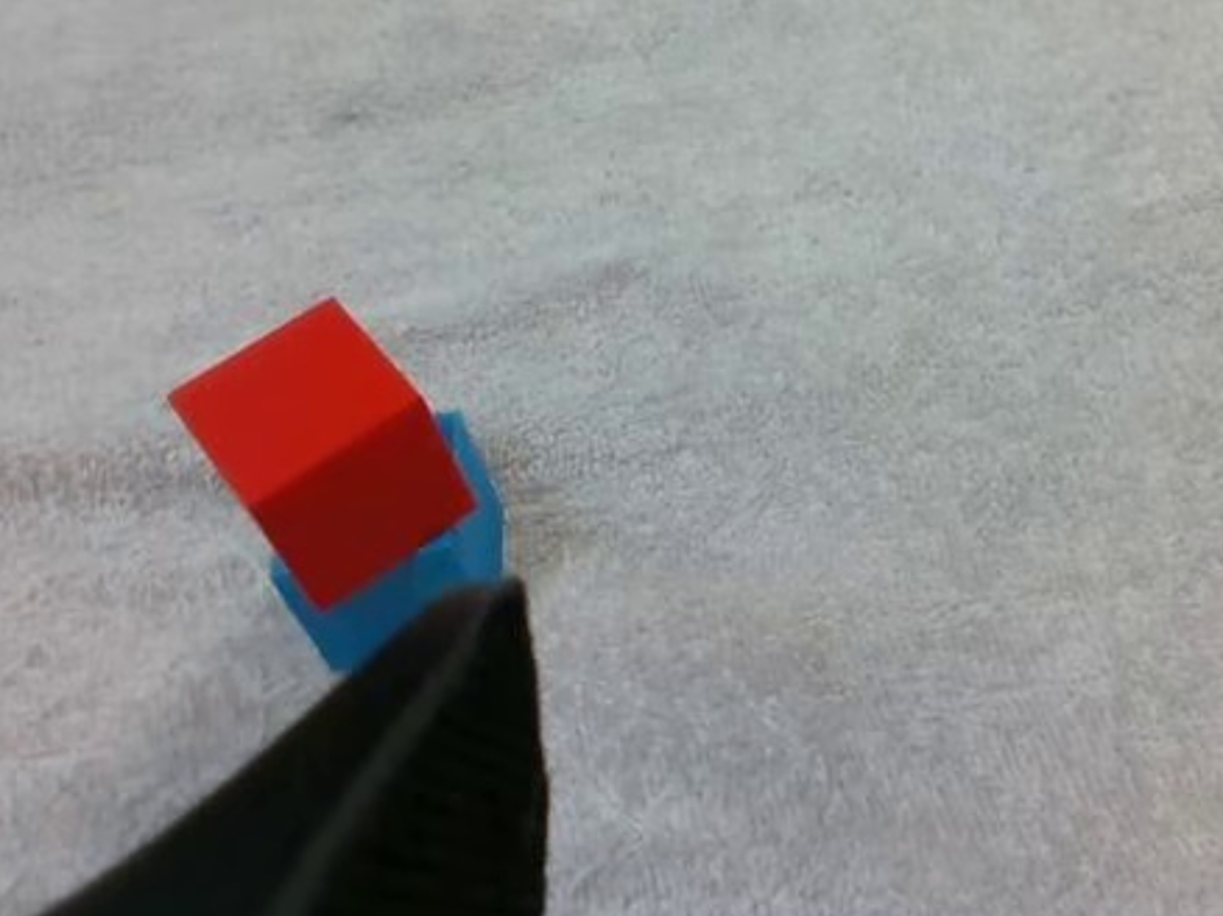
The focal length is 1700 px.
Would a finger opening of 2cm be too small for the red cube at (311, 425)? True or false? true
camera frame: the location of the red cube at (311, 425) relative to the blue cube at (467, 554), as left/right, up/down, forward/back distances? left 2cm; up 3cm; back 3cm
